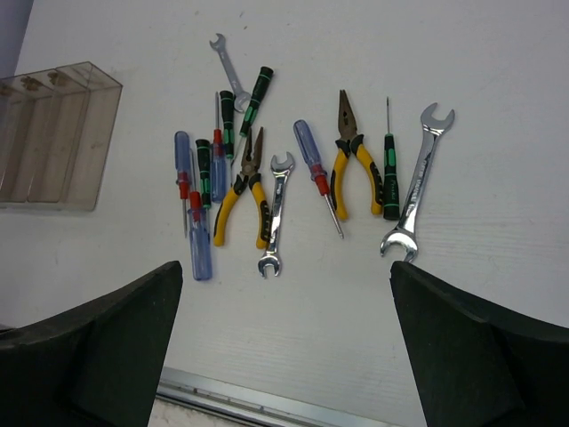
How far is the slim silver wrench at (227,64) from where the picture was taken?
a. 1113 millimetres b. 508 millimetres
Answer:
b.
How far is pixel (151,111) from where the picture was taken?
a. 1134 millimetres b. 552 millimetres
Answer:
b.
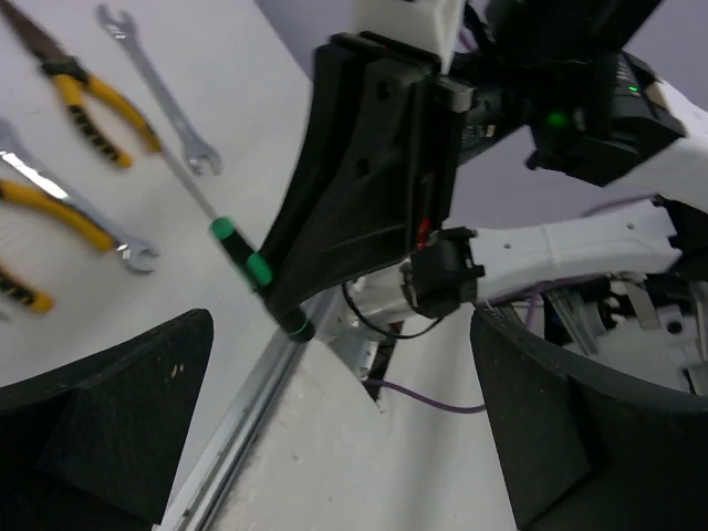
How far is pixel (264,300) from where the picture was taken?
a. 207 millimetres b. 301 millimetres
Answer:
a.
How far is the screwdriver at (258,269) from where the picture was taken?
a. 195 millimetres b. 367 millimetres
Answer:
a.
